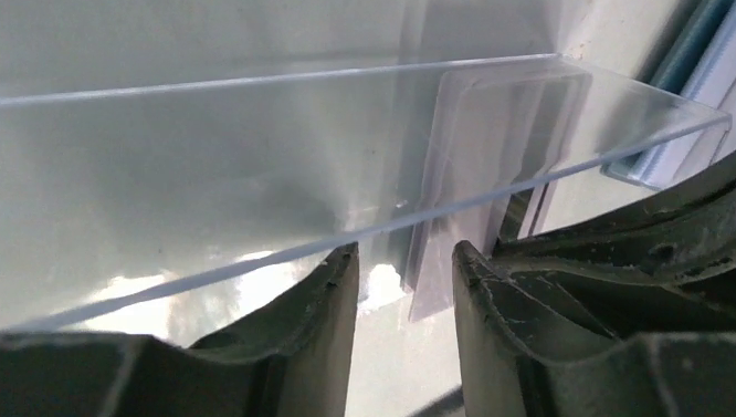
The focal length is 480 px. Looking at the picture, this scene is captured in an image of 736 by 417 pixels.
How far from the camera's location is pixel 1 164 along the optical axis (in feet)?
0.310

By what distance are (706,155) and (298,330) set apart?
11.18 inches

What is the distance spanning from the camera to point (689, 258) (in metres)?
0.092

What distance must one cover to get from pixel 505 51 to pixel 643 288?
0.084 meters

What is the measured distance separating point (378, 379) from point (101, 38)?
171 mm

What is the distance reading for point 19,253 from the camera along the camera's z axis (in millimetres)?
105

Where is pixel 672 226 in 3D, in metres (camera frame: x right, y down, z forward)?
(0.073, 0.004, 0.108)

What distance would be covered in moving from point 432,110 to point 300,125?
4.4 centimetres

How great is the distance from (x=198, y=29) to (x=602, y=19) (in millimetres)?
146

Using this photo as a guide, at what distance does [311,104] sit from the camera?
122 millimetres

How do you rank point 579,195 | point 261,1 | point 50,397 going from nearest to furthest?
point 50,397 → point 261,1 → point 579,195

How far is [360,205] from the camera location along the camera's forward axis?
0.493ft

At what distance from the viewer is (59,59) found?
0.090 meters

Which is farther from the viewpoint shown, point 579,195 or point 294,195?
point 579,195

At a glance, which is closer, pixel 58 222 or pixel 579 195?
pixel 58 222

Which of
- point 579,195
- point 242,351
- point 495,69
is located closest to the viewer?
point 242,351

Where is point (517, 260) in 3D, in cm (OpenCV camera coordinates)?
(5.0, 1.7, 15.5)

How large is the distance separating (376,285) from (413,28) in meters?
0.092

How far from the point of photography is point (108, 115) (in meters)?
0.099

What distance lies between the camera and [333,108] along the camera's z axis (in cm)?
12.7

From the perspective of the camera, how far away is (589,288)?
0.134 m

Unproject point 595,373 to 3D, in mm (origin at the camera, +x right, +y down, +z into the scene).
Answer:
(20, 15, 41)
